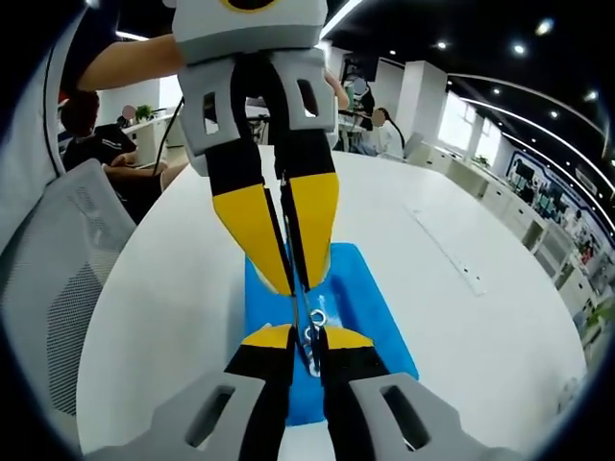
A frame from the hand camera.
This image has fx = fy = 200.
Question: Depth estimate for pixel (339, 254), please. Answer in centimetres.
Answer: 23.4 cm.

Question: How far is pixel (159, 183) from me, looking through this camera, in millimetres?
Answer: 739 mm.

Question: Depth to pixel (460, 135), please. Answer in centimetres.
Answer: 352.2 cm.

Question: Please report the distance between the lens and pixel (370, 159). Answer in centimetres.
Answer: 81.2 cm.

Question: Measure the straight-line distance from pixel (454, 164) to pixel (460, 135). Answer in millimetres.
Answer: 2513 mm.

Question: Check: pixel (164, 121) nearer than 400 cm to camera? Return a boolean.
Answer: True

